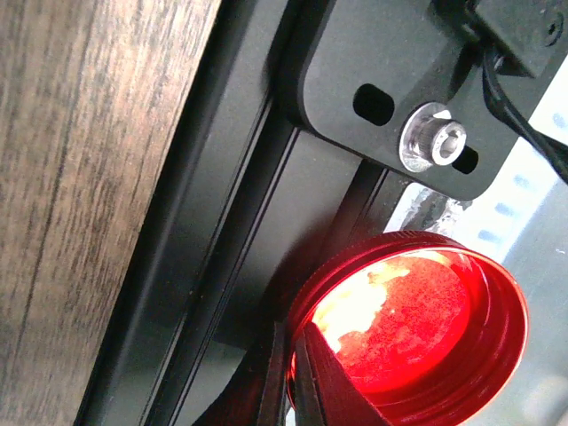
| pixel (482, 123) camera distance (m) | 0.084 |
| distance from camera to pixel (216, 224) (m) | 0.075 |
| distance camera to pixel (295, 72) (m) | 0.061 |
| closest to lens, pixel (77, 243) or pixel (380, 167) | pixel (77, 243) |
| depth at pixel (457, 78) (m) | 0.074 |
